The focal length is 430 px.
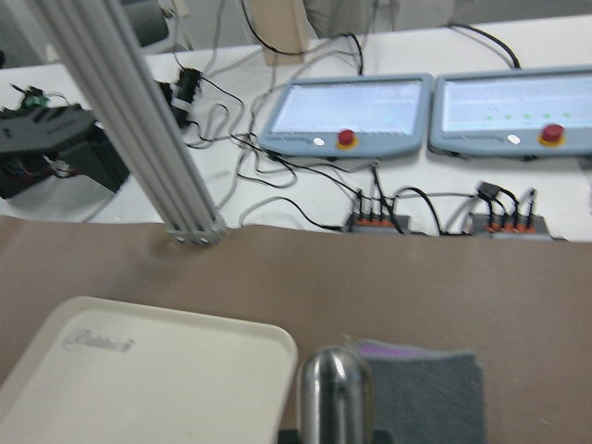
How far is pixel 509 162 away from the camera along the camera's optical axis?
0.572 m

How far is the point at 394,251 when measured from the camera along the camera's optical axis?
43.9cm

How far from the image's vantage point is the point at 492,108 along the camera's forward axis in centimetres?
63.9

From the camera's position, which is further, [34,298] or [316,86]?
[316,86]

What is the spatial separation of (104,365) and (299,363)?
19.9 cm

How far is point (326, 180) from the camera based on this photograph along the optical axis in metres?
0.616

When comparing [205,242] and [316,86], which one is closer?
[205,242]

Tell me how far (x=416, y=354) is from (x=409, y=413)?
4.7 cm

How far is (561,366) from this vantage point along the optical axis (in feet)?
1.139

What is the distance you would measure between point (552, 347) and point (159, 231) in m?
0.424

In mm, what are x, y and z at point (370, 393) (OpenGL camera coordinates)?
(21, -50, -123)

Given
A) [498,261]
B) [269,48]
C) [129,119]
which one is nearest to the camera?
[129,119]

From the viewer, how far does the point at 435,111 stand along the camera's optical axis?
66.9 centimetres

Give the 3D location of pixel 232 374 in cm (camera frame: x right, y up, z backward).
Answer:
(-6.0, -14.2, -39.6)

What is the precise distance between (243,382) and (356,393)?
29.7 cm

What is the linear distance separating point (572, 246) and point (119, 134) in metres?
0.435

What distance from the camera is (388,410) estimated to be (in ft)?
1.119

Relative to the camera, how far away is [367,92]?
75.0 centimetres

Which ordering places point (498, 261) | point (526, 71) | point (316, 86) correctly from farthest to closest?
point (316, 86), point (526, 71), point (498, 261)

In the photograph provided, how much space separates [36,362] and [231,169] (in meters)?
0.376

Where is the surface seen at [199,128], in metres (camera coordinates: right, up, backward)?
(-0.184, 0.174, -0.805)

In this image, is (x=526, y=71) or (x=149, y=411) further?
(x=526, y=71)

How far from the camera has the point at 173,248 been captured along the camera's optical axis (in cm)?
49.9
